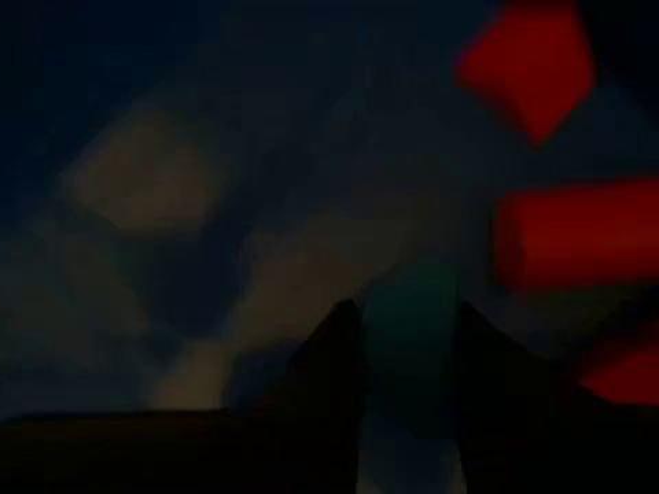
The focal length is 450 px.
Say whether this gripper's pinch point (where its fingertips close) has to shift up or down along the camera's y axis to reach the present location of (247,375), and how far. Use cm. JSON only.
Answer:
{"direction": "down", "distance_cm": 2.5}

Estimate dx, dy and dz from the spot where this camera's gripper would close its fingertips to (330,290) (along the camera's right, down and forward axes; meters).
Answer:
(-0.016, -0.004, 0.046)

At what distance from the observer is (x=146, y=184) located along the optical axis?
0.17 metres

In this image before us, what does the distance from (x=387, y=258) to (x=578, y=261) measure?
0.194 feet

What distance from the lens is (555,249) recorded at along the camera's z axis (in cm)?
12.4

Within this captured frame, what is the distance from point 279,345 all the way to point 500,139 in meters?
0.10

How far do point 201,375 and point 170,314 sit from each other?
0.077ft

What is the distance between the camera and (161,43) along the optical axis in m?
0.17

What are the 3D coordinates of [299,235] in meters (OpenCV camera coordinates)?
(-0.010, -0.004, 0.158)

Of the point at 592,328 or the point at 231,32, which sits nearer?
the point at 592,328

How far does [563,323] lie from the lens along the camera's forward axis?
14.3 cm

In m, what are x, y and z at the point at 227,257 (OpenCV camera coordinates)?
(-0.036, 0.004, 0.160)

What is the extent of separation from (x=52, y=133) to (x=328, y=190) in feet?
0.36

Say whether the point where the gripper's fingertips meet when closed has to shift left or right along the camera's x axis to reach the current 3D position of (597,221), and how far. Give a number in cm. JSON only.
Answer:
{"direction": "right", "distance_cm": 6.0}

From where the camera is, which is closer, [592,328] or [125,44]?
[592,328]

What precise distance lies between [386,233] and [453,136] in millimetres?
42

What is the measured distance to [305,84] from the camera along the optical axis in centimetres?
16.5

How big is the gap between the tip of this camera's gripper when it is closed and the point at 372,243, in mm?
50

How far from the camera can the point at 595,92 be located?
0.15 m

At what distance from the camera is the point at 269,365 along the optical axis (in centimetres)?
15.4

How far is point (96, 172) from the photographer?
17.1 centimetres

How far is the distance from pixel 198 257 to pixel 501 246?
103 millimetres

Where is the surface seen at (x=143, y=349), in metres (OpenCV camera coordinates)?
(-0.065, 0.036, 0.159)

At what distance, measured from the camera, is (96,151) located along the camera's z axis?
6.79 inches
